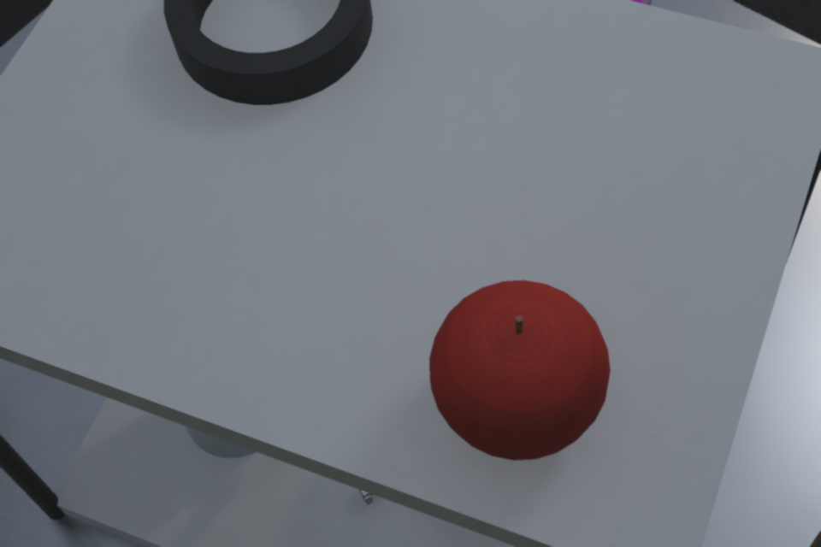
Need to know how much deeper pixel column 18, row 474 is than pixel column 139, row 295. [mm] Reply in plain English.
199 millimetres.
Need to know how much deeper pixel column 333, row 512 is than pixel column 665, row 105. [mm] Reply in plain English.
208 millimetres.
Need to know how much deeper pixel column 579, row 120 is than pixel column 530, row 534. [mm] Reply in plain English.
99 millimetres.
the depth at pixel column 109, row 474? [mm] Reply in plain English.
The depth is 829 millimetres.
